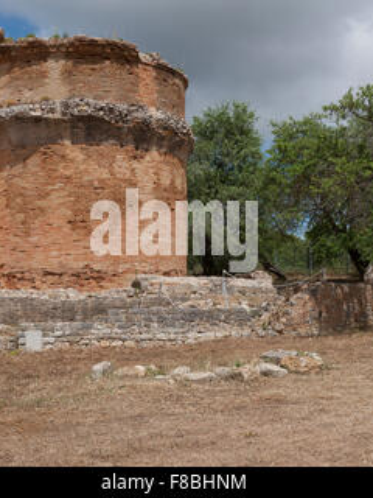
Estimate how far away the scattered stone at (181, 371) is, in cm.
1019.5
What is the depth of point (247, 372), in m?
9.734
